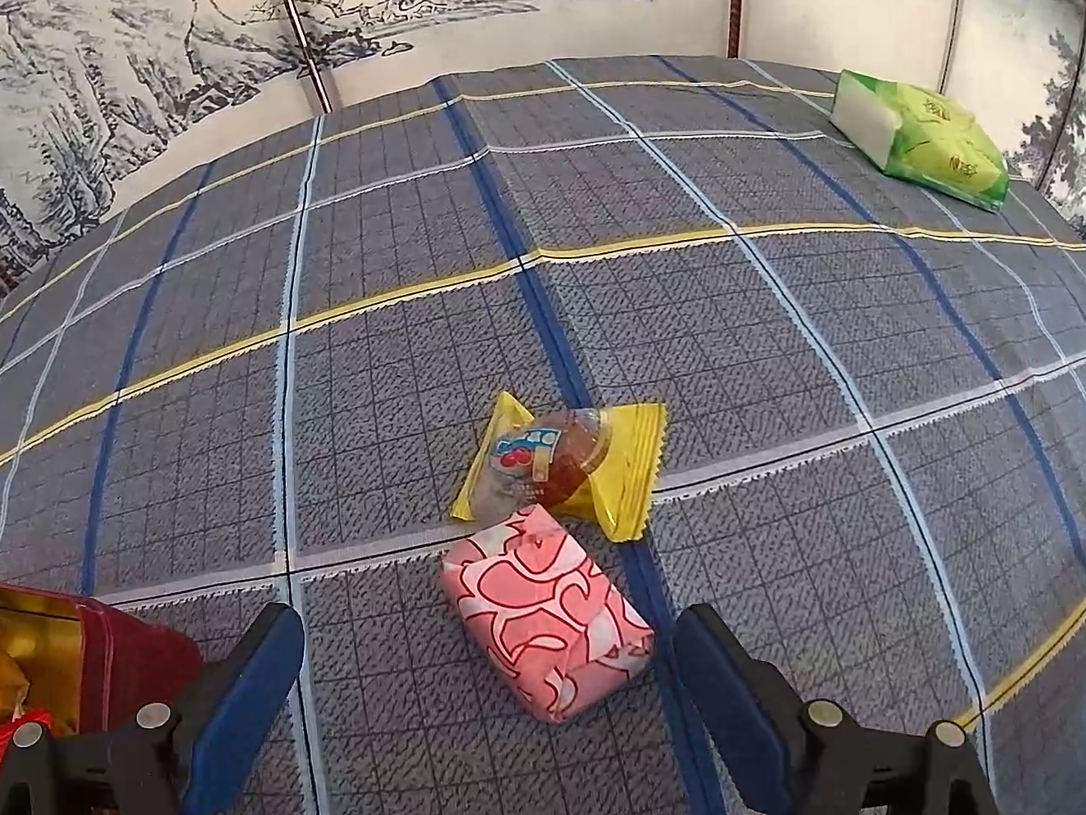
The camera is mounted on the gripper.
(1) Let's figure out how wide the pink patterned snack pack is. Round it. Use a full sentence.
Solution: The pink patterned snack pack measures 3 cm across.
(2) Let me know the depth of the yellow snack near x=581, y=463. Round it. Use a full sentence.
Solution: Measured from the camera, the yellow snack near x=581, y=463 is 13 cm away.
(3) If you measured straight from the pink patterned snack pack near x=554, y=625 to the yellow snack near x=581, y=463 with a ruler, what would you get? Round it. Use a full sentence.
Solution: Taking depth into account, the pink patterned snack pack near x=554, y=625 and the yellow snack near x=581, y=463 are 4 cm apart.
